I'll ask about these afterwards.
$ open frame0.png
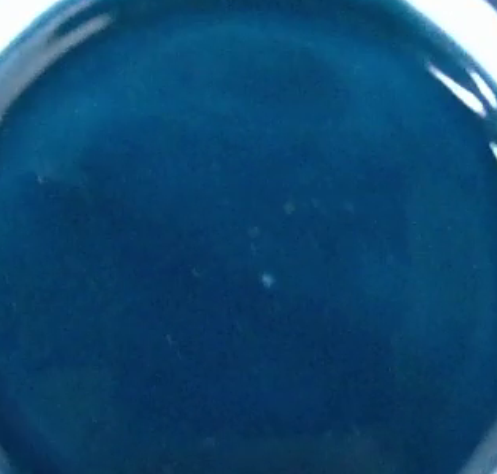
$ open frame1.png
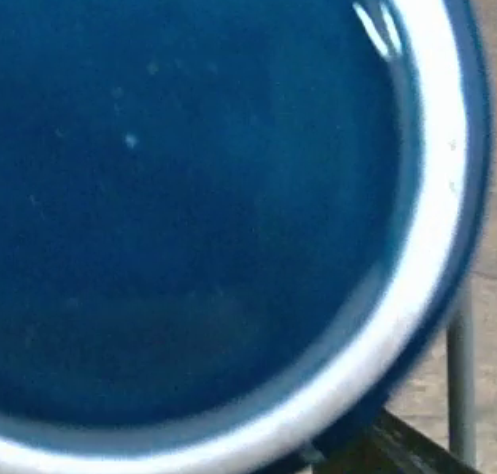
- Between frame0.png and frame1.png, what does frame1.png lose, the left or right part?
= left
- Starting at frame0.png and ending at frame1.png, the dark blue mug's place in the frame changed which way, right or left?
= left
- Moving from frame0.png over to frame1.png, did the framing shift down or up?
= down
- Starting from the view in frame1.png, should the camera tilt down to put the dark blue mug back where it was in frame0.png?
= no
